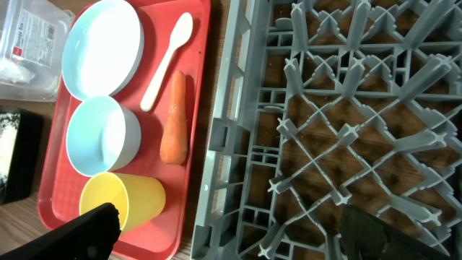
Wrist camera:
If the robot kept only the left half of the image, would the yellow cup still be visible?
Yes.
If the yellow cup slid sideways at a constant speed, which way, right or left, would get it out of the photo sooner?
Left.
